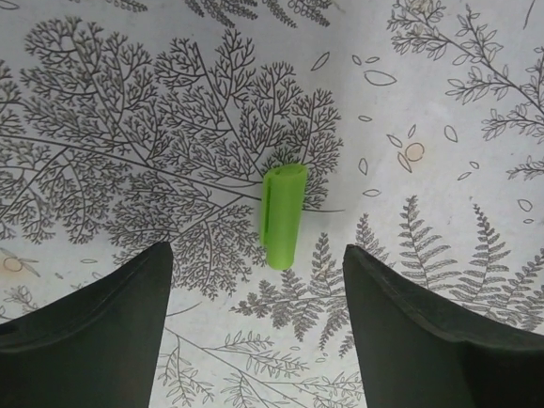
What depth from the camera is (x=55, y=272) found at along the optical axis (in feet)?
0.51

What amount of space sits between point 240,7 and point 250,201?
0.07 meters

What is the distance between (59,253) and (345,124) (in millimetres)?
116

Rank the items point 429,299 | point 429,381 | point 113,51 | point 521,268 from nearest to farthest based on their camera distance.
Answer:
1. point 429,381
2. point 429,299
3. point 113,51
4. point 521,268

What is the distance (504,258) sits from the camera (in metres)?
0.18

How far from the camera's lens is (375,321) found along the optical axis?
108mm

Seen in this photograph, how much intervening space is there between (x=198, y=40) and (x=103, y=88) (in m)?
0.03

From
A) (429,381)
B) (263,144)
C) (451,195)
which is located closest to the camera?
(429,381)

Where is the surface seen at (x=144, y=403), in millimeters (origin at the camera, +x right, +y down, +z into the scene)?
(-36, 56, 113)

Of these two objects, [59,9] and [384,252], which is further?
[384,252]

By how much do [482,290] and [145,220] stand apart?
0.507 ft

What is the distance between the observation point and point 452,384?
0.07m

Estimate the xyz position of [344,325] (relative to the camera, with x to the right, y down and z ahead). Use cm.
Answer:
(3.4, 5.7, 19.0)

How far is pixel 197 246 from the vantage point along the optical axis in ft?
0.52

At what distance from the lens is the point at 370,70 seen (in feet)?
0.43

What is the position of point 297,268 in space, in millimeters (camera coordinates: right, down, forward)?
(10, 27, 169)

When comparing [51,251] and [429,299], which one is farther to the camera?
[51,251]

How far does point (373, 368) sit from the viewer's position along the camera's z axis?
0.11 m

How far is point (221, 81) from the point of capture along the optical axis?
12.7 centimetres

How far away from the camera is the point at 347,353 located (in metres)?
0.20

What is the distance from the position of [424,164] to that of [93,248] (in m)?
0.13

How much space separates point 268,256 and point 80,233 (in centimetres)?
7.1

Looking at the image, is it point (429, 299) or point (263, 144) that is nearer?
point (429, 299)
